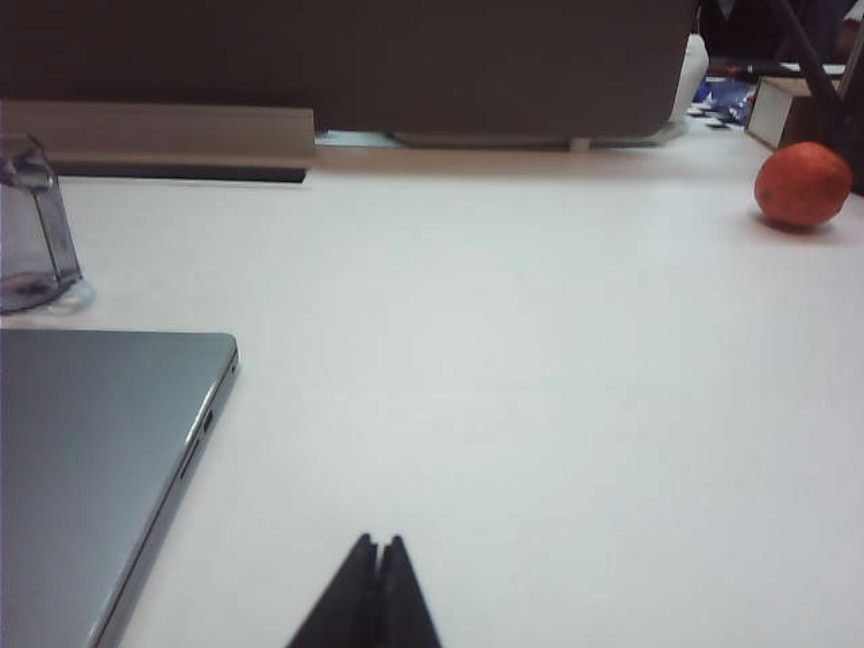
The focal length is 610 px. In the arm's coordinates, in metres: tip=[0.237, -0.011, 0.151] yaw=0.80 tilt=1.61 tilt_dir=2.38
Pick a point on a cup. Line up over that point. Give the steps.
Cup: at (31, 223)
Where the gripper would land: below the picture
Offset right in the picture ≈ -0.257 m
Offset up in the picture ≈ 0.302 m
Picture right, in the arm's axes = (cos(yaw), sin(yaw)) = (cos(0.80), sin(0.80)) = (0.697, 0.717)
Picture up, in the arm's axes = (-sin(yaw), cos(yaw)) = (-0.717, 0.697)
Move = offset right · picture right + offset up · picture up = -0.257 · (0.697, 0.717) + 0.302 · (-0.717, 0.697) = (-0.396, 0.026) m
Target = tip + move = (0.237, -0.011) + (-0.396, 0.026) = (-0.159, 0.015) m
Distance to move = √((-0.396)² + 0.026²) = 0.397 m
Lined up before the move (within 0.02 m)? 0.397 ≥ 0.02, so no
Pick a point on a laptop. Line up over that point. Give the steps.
Laptop: at (93, 446)
Where the gripper would land: below the picture
Offset right in the picture ≈ -0.149 m
Offset up in the picture ≈ 0.148 m
Picture right, in the arm's axes = (cos(yaw), sin(yaw)) = (cos(0.80), sin(0.80)) = (0.697, 0.717)
Picture up, in the arm's axes = (-sin(yaw), cos(yaw)) = (-0.717, 0.697)
Move = offset right · picture right + offset up · picture up = -0.149 · (0.697, 0.717) + 0.148 · (-0.717, 0.697) = (-0.210, -0.004) m
Target = tip + move = (0.237, -0.011) + (-0.210, -0.004) = (0.027, -0.015) m
Distance to move = √((-0.210)² + (-0.004)²) = 0.210 m
Lined up before the move (within 0.02 m)? 0.210 ≥ 0.02, so no
